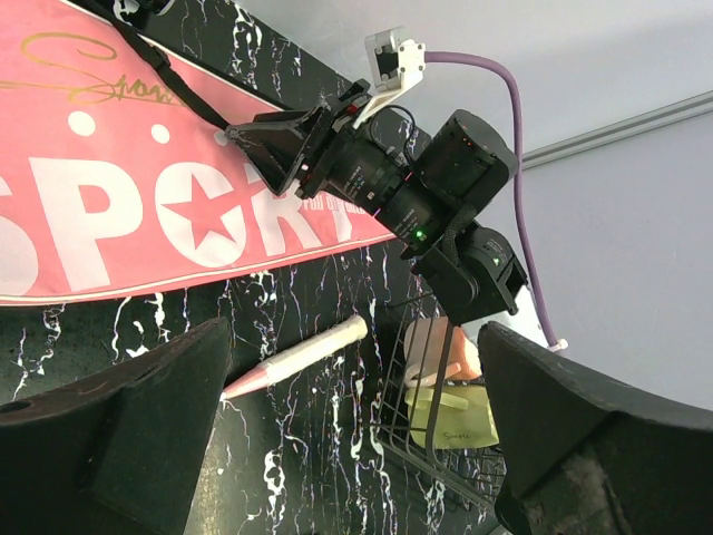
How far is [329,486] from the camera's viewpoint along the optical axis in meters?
0.487

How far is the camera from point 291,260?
1.596 ft

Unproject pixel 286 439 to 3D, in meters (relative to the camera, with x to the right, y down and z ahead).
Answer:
(-0.074, 0.176, 0.453)

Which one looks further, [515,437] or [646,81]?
[646,81]

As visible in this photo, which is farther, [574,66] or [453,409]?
[574,66]

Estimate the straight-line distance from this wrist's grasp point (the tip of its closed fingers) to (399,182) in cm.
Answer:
24.5

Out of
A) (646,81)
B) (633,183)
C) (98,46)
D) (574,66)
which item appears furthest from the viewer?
(633,183)

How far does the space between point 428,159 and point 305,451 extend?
33.0 centimetres

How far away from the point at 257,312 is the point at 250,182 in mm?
137

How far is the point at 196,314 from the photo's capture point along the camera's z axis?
0.398m

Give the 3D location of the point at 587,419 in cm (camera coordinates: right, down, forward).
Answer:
(4.2, 2.7, 7.8)

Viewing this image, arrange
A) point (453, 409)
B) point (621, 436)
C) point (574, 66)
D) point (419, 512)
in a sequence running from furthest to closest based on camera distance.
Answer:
point (574, 66)
point (419, 512)
point (453, 409)
point (621, 436)

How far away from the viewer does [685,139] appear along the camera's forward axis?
2.544 feet

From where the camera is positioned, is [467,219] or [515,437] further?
[467,219]

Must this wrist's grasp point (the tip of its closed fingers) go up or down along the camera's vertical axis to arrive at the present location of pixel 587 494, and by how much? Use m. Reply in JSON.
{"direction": "down", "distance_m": 0.021}

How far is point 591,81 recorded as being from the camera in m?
0.694

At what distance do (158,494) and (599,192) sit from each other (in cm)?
94.7

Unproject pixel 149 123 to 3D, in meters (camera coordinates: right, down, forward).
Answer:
(-0.184, -0.131, 0.381)

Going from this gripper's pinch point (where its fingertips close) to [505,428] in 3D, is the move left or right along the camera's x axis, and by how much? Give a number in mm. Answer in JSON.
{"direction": "right", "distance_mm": 43}

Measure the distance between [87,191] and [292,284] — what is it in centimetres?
22.7

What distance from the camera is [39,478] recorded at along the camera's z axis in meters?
0.060

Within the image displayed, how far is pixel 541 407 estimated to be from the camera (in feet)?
0.319

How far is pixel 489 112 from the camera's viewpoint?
0.769 m

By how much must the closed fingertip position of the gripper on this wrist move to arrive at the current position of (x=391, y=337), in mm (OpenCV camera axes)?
(50, 75, 477)

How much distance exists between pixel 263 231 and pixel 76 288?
0.192m

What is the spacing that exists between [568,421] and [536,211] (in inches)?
36.48

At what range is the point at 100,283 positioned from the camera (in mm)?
319
